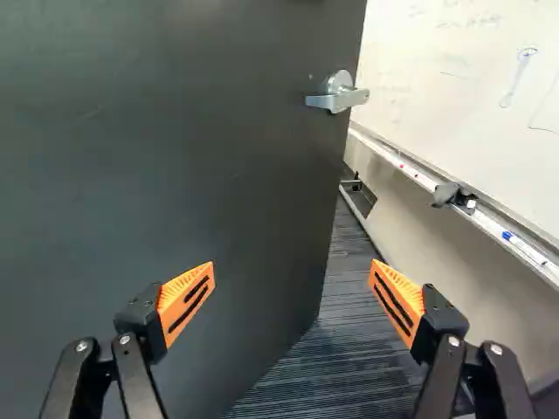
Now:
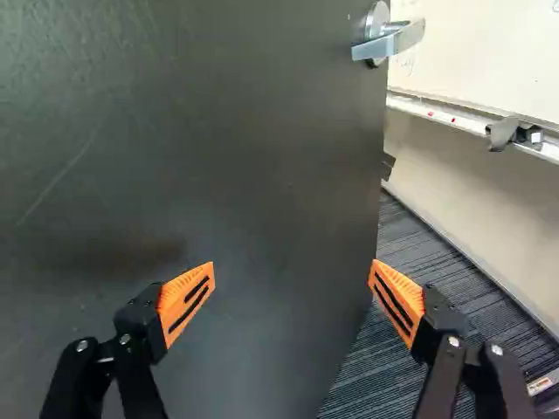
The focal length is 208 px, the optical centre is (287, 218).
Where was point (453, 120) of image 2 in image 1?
[416, 175]
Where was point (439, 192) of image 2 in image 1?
[403, 237]
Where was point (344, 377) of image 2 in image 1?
[269, 378]
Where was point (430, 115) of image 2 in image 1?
[401, 167]
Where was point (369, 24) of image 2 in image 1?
[329, 83]
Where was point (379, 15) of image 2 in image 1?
[340, 79]
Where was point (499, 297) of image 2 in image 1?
hidden
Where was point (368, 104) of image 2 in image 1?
[325, 139]
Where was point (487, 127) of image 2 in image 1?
[436, 186]
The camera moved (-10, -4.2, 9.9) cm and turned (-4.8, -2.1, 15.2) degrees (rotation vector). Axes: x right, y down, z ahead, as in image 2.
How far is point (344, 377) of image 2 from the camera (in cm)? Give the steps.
In image 1: (269, 378)
Lens distortion: small
With the camera's turn undone = (269, 378) rotated by (4.8, 2.1, -15.2) degrees = (315, 350)
Parallax in x = 315 − 344 = -29 px
Pixels from centre = 315 − 287 = 28 px
Depth = (focal length × move right − pixels from centre × move ahead) ÷ parallax = (208 × (-10) − 28 × 9.9) ÷ (-29) = (-2080 − 277.2) ÷ (-29) = -2357.2 ÷ (-29) = 81.3 cm
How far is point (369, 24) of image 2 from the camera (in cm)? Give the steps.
In image 1: (329, 83)
Lens distortion: small
With the camera's turn undone = (329, 83) rotated by (4.8, 2.1, -15.2) degrees = (298, 48)
Parallax in x = 298 − 369 = -71 px
Pixels from centre = 298 − 287 = 11 px
Depth = (focal length × move right − pixels from centre × move ahead) ÷ parallax = (208 × (-10) − 11 × 9.9) ÷ (-71) = (-2080 − 108.9) ÷ (-71) = -2188.9 ÷ (-71) = 30.8 cm
